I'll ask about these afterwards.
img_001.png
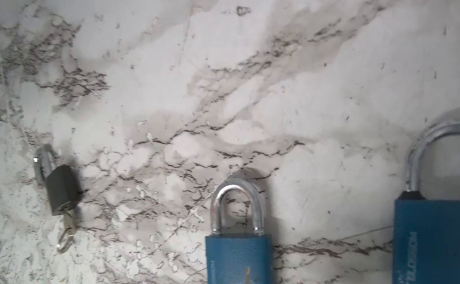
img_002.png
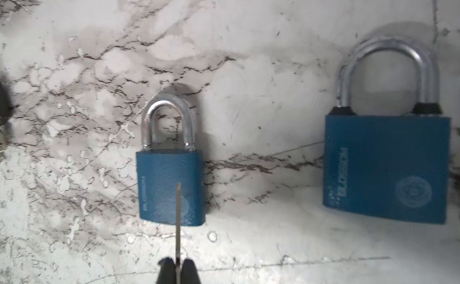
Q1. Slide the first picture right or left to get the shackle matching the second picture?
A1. Left.

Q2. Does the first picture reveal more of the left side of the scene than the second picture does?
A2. Yes.

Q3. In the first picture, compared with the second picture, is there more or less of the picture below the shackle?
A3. Less.

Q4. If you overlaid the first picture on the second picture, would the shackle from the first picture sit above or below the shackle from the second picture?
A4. Below.

